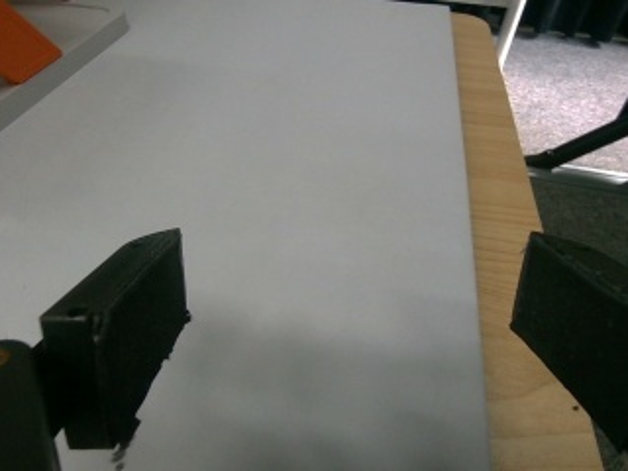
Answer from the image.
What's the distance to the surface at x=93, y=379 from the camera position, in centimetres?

6.3 cm

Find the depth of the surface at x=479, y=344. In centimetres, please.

13.7 cm

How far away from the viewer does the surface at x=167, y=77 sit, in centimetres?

24.8 cm

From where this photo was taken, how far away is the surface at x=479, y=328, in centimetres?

14.1 cm

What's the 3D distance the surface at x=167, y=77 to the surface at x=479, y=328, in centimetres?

21.6 cm

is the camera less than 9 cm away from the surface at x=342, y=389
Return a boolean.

False

